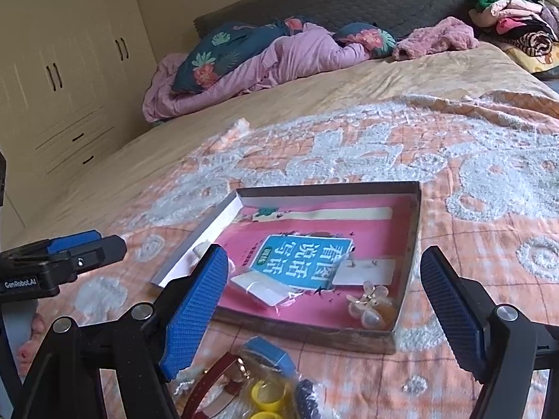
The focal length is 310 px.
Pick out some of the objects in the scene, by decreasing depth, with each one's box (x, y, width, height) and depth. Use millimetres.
- purple blanket: [143, 23, 227, 99], 1475 mm
- pink shallow box: [152, 182, 269, 172], 396 mm
- white card: [332, 257, 64, 30], 316 mm
- white card: [230, 271, 64, 36], 305 mm

